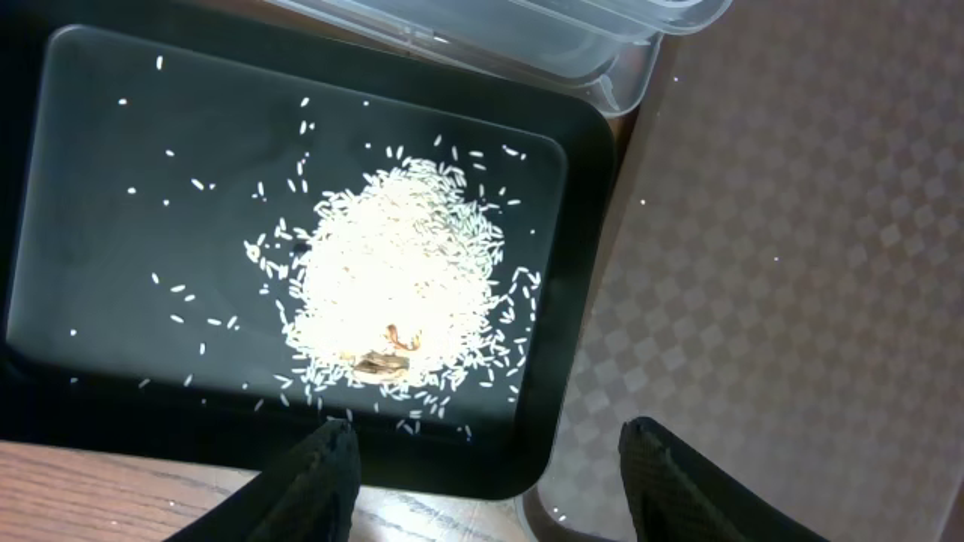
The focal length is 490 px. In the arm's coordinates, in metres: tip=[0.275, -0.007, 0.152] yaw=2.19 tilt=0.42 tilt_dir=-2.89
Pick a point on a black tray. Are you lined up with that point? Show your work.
Black tray: pixel (213, 107)
Where the gripper would land: (436, 319)
Error right in the image ≈ -0.104 m
Error up in the image ≈ 0.101 m
Image right, in the arm's axes = (cos(yaw), sin(yaw)) = (cos(2.19), sin(2.19)) = (-0.580, 0.814)
Image up, in the arm's axes = (-sin(yaw), cos(yaw)) = (-0.814, -0.580)
Move = error right × image right + error up × image up = -0.104 × (-0.580, 0.814) + 0.101 × (-0.814, -0.580) = (-0.022, -0.143) m
Target = tip + move = (0.275, -0.007) + (-0.022, -0.143) = (0.253, -0.150) m
Distance to move = √((-0.022)² + (-0.143)²) = 0.145 m
Lined up (within 0.02 m)? 0.145 ≥ 0.02, so no
